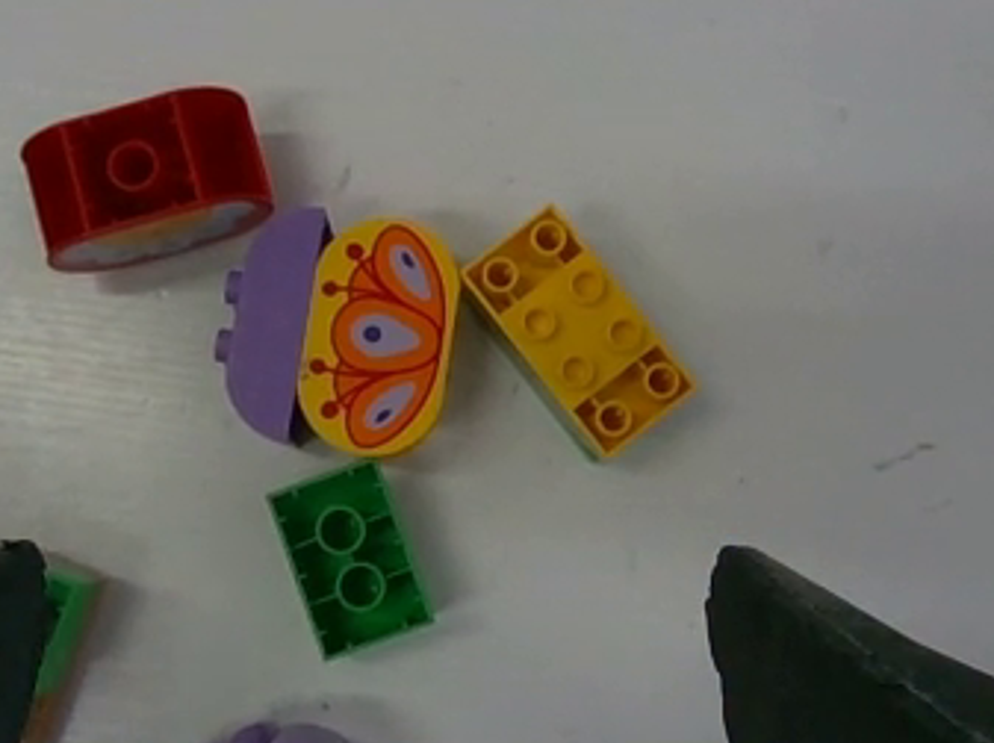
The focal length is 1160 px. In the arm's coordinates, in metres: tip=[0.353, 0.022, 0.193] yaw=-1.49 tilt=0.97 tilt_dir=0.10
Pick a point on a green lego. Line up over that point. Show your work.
Green lego: pixel (340, 529)
Spot straight below the gripper: (415, 550)
Gap right in the picture ≈ -0.021 m
Gap up in the picture ≈ 0.006 m
Picture right, in the arm's axes = (cos(yaw), sin(yaw)) = (cos(-1.49), sin(-1.49)) = (0.081, -0.997)
Picture up, in the arm's axes = (-sin(yaw), cos(yaw)) = (0.997, 0.081)
Move = gap right × picture right + gap up × picture up = -0.021 × (0.081, -0.997) + 0.006 × (0.997, 0.081) = (0.004, 0.021) m
Goal = tip + move = (0.353, 0.022) + (0.004, 0.021) = (0.357, 0.043) m
Distance to move = √(0.004² + 0.021²) = 0.021 m
Lined up before moving (within 0.02 m)? 0.021 ≥ 0.02, so no
